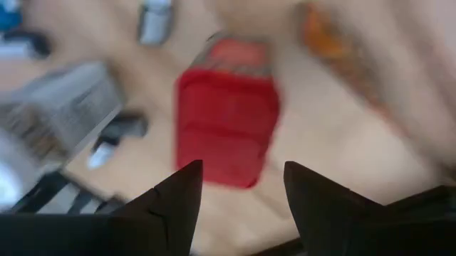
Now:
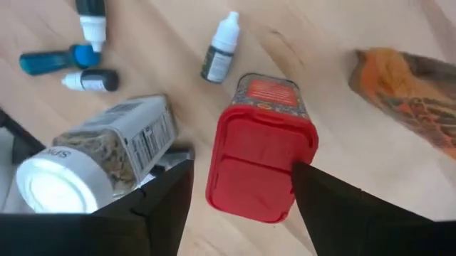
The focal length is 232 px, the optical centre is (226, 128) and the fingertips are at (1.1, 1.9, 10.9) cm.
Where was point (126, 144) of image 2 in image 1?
[51, 117]
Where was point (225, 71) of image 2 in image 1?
[164, 31]
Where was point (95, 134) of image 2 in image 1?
[8, 109]
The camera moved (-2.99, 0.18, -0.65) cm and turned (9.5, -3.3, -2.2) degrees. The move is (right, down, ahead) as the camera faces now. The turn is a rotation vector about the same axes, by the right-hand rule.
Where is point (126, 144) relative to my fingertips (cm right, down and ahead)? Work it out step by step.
Match in image 1: (51, 117)
Lens distortion: small
Corrected for the turn = (51, 117) rotated by (-9.5, 3.3, 2.2) degrees = (70, 149)
Shift in x = 70 - 126 = -56 px
Pixels from centre = 70 - 226 = -156 px
Depth = (focal length * move right - pixels from centre * move ahead) / shift = (232 * (-2.99) - (-156) * (-0.65)) / (-56) = (-693.68 - 101.4) / (-56) = -795.08 / (-56) = 14.2 cm
Right of the camera = (x - centre x) * depth / focal length = (126 - 226) * 14.2 / 232 = -6.1 cm
Down from the camera = (y - centre y) * depth / focal length = (144 - 128) * 14.2 / 232 = 1.0 cm
From the fingertips = (right, down, depth) - fingertips = (-6.1, 1.0, 14.2) - (1.1, 1.9, 10.9) = (-7.2, -0.9, 3.3) cm
If I closed now, would that point be between the fingertips? no
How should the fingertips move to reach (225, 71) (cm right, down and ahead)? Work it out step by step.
Match in image 1: (164, 31)
Lens distortion: small
Corrected for the turn = (164, 31) rotated by (-9.5, 3.3, 2.2) degrees = (184, 73)
Shift in x = 184 - 225 = -41 px
Pixels from centre = 184 - 226 = -42 px
Depth = (focal length * move right - pixels from centre * move ahead) / shift = (232 * (-2.99) - (-42) * (-0.65)) / (-41) = (-693.68 - 27.3) / (-41) = -720.98 / (-41) = 17.6 cm
Right of the camera = (x - centre x) * depth / focal length = (225 - 226) * 17.6 / 232 = -0.1 cm
Down from the camera = (y - centre y) * depth / focal length = (71 - 128) * 17.6 / 232 = -4.3 cm
From the fingertips = (right, down, depth) - fingertips = (-0.1, -4.3, 17.6) - (1.1, 1.9, 10.9) = (-1.2, -6.2, 6.7) cm
If I closed now, would that point be between the fingertips? no
